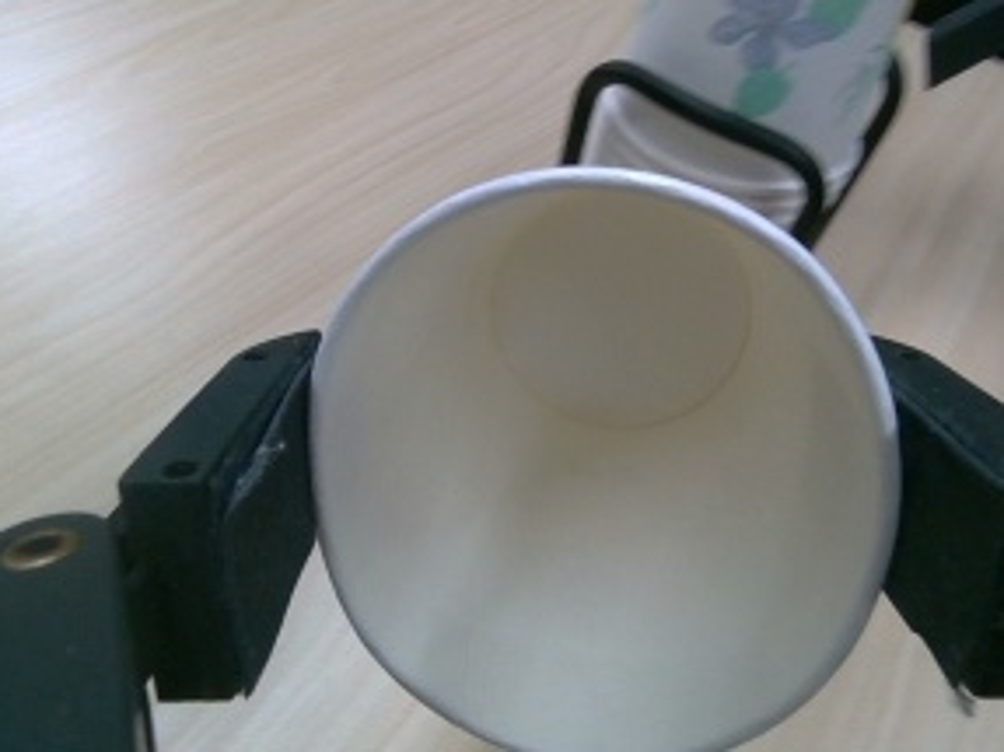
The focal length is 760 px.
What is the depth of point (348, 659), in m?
0.208
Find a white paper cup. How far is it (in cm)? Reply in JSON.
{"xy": [606, 445], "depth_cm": 13.2}
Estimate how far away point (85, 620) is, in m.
0.056
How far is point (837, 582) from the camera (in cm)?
8.3
